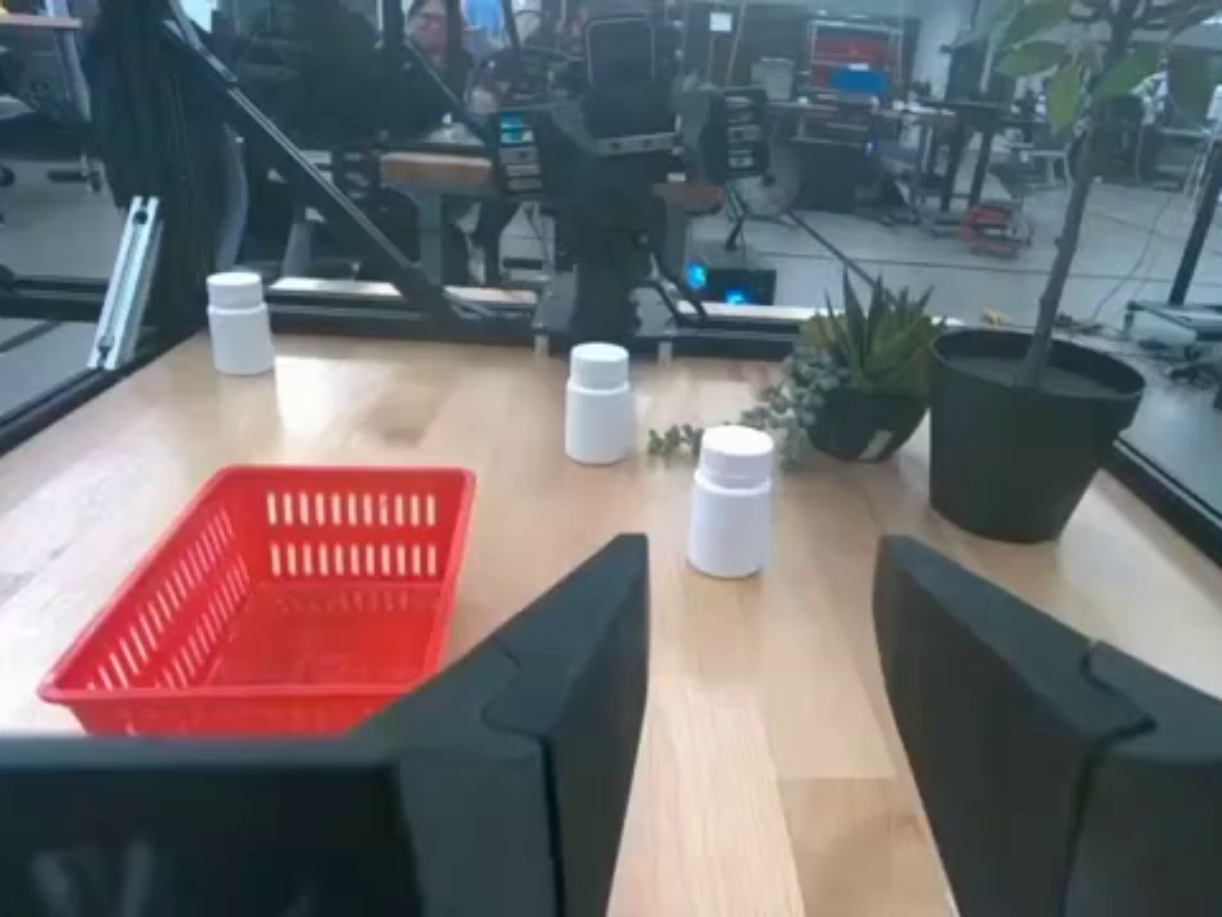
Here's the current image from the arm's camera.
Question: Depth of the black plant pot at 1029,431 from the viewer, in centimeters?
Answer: 44.4

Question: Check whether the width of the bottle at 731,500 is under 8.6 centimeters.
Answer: Yep

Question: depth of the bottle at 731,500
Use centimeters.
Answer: 40.6

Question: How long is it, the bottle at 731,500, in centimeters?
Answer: 7.7

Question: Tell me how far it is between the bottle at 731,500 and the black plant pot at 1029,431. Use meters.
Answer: 0.171

